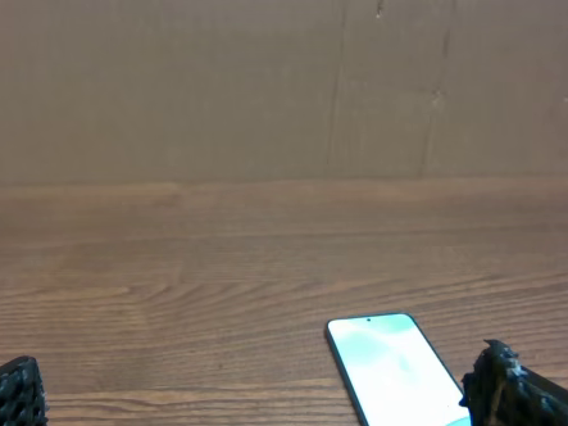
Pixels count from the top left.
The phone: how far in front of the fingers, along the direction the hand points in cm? Looks like 14.5 centimeters.
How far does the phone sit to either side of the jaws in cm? Estimate: 11.2 centimeters right.
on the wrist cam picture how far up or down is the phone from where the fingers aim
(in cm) Estimate: 15.5 centimeters down.
